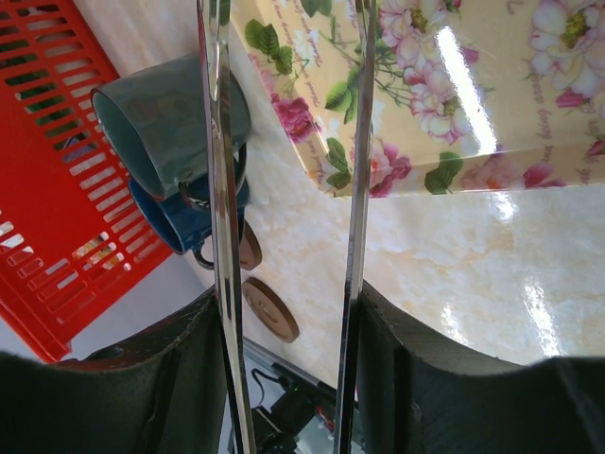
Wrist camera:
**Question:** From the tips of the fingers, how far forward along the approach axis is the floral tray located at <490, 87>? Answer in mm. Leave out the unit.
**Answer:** 58

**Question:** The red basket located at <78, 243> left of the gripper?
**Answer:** Yes.

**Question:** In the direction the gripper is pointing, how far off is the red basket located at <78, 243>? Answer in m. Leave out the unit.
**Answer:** 0.172

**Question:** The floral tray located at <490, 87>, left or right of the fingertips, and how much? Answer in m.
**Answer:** right by 0.079

